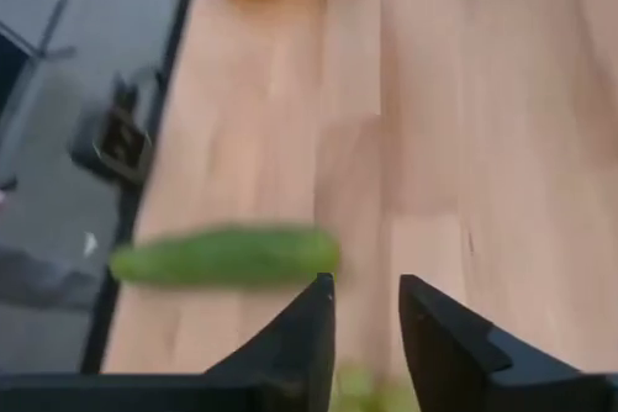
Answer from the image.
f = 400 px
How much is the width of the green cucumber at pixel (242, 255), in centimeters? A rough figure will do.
4 cm
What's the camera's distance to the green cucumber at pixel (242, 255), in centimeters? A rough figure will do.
24 cm
